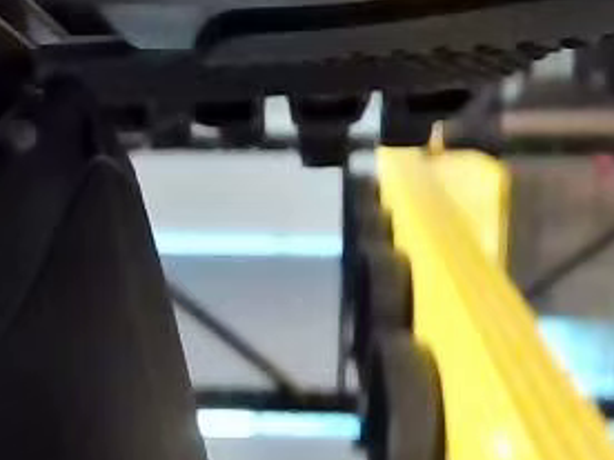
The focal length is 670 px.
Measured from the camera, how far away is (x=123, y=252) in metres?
0.07

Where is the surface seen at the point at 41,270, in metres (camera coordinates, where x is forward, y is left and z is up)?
(0.058, 0.024, -0.004)

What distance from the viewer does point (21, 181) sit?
0.190ft

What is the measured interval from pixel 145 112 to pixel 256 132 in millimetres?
19

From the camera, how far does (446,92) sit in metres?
0.09

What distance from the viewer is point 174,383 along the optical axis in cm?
7.7

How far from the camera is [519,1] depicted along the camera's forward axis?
65mm

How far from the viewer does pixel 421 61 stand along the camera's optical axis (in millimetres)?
75

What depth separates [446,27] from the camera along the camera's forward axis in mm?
67

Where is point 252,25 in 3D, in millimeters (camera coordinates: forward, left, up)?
(65, 5, 20)

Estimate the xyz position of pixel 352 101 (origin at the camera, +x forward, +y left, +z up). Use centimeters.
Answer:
(9.0, -0.6, 1.7)

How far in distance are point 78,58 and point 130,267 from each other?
0.03m

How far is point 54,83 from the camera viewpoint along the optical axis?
68 millimetres

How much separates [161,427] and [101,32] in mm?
45

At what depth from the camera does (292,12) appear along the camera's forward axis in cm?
6.4
